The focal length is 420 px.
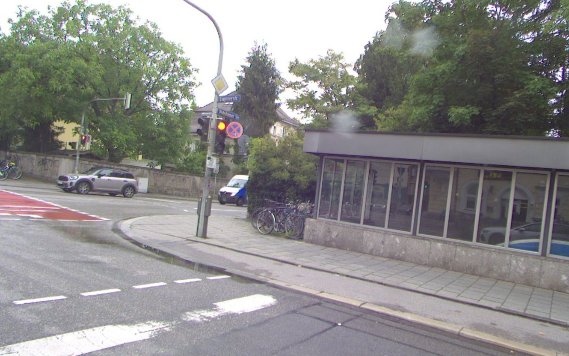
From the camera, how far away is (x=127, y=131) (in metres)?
30.9

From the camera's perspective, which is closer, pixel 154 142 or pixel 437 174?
pixel 437 174

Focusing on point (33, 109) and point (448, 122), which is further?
point (33, 109)

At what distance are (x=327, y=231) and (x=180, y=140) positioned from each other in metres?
23.9

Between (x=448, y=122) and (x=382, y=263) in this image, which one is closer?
(x=382, y=263)

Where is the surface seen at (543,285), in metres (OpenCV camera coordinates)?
(5.45, 2.18, 8.44)

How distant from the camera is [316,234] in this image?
11.7 m

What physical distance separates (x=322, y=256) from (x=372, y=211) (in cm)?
557

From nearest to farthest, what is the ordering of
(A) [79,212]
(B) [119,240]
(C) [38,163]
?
(B) [119,240] → (A) [79,212] → (C) [38,163]

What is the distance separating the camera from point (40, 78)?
1002 inches

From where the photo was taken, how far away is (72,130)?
41154 mm

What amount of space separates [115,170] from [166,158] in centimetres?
837

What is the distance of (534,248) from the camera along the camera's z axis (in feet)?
29.3

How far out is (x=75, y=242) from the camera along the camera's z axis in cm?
869

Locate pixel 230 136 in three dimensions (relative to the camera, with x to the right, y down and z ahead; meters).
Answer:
(-1.38, -1.03, 11.22)

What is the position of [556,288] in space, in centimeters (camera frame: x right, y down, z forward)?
(565, 220, 829)

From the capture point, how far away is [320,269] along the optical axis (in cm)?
855

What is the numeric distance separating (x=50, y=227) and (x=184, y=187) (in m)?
25.7

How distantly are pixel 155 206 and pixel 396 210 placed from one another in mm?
12084

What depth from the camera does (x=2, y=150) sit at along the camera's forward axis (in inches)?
1291

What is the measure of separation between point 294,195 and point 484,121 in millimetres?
7681

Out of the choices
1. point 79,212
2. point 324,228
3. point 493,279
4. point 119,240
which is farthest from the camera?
point 79,212

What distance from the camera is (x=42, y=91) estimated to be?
1020 inches
